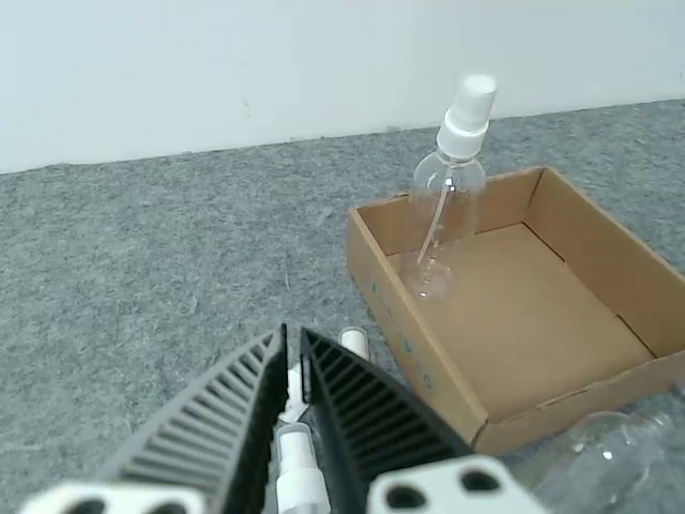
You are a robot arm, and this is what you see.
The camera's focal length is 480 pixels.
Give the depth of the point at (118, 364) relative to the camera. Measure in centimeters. 27.1 centimeters.
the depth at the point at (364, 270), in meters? 0.292 meters.
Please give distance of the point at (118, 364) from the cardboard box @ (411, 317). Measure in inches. 6.5 inches.
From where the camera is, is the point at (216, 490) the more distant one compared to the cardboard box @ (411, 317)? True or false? False.
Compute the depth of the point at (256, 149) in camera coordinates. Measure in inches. 16.9 inches.
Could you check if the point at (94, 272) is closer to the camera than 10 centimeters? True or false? False.
